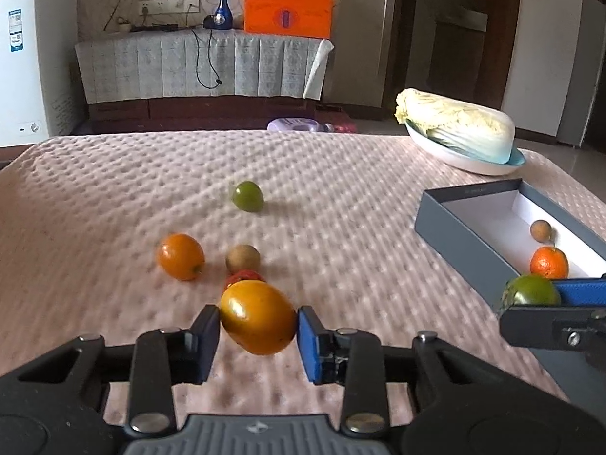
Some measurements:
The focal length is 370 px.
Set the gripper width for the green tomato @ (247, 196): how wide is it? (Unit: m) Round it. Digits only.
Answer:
0.03
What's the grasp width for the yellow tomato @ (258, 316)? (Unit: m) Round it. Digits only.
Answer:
0.04
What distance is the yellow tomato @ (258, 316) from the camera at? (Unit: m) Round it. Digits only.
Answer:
0.15
